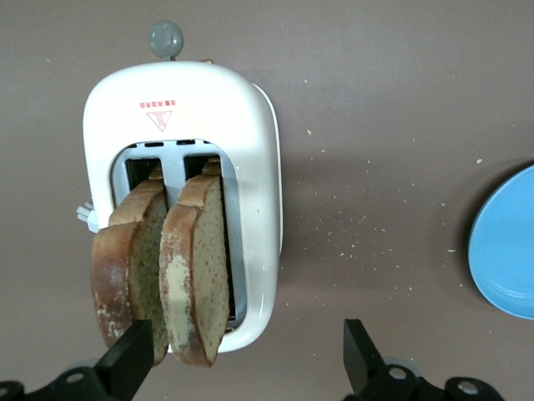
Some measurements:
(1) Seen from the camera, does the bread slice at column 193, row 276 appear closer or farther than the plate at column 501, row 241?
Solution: closer
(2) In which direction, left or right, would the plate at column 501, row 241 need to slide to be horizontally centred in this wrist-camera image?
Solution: left
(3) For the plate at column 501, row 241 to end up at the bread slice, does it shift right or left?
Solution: left
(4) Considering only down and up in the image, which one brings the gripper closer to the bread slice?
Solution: up
